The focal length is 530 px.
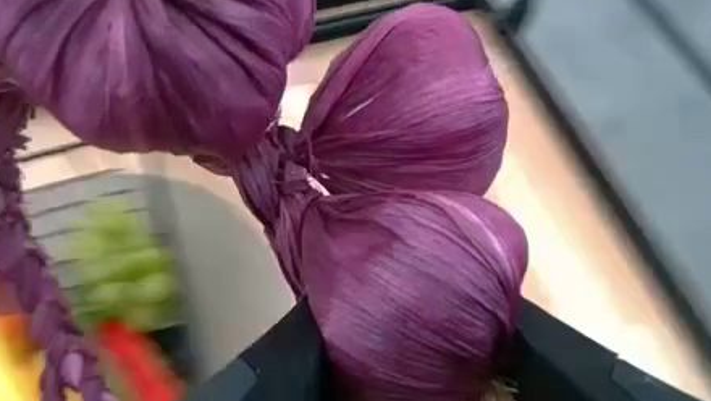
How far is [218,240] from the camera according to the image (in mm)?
514

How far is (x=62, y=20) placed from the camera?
87 millimetres

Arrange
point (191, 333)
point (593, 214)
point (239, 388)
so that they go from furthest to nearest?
1. point (593, 214)
2. point (191, 333)
3. point (239, 388)

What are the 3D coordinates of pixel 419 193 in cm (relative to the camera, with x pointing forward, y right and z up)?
(8.8, 1.1, 0.1)

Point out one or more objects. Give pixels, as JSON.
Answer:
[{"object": "braided stem", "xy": [21, 285]}]

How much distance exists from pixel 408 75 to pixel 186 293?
438 millimetres

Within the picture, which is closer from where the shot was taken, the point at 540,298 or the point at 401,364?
the point at 401,364

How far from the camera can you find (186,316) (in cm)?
47.4

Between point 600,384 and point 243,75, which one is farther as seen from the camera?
point 243,75

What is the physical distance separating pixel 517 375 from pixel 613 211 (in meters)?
0.51

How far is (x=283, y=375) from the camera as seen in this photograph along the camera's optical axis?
0.07m

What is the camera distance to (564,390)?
0.231 ft

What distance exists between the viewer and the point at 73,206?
0.53m

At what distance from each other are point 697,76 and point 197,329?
1.42m

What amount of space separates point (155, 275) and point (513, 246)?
346mm

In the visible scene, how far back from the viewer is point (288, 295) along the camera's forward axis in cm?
48.5

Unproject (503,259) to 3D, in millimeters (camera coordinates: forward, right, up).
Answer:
(83, 24, -9)

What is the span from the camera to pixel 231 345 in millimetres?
460
